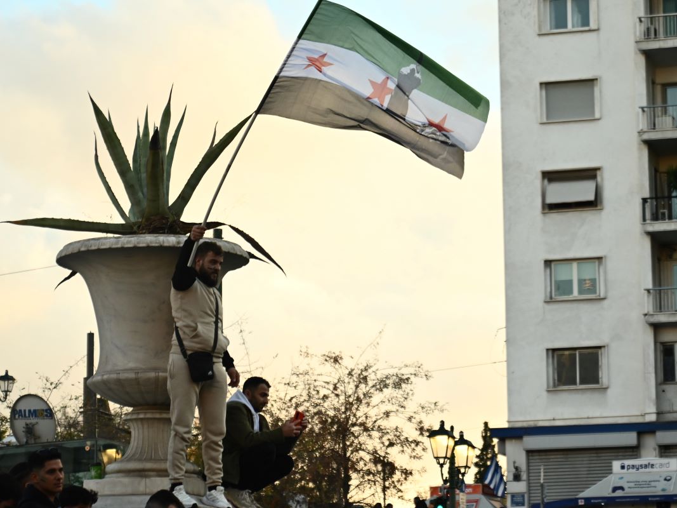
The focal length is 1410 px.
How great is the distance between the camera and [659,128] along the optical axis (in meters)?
44.1

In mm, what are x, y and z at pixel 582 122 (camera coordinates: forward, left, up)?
(44955, -7801, 4184)

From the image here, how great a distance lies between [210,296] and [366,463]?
30126mm

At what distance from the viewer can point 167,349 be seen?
429 inches

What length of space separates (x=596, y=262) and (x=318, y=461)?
462 inches

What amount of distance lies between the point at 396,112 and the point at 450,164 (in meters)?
0.97

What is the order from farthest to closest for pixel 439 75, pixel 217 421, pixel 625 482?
pixel 625 482, pixel 439 75, pixel 217 421

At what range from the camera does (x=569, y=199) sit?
44.7 metres

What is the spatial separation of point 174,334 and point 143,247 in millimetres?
895

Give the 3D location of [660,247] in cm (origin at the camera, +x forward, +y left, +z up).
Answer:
(4525, -1036, 19)

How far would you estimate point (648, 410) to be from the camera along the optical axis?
1695 inches

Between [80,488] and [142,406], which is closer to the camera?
[80,488]

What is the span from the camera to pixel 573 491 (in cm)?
4361

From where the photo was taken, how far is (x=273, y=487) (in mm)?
36553

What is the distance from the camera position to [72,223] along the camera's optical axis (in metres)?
11.7

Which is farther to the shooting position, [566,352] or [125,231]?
[566,352]

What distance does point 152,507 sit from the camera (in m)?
8.13

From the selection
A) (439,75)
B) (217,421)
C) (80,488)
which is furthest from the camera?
(439,75)

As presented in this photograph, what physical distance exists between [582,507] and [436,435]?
1881cm

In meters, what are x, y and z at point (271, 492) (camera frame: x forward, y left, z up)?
(36.87, 1.75, -6.25)

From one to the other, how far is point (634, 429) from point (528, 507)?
426 centimetres

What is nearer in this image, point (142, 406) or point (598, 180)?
point (142, 406)

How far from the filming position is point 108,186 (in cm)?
1210
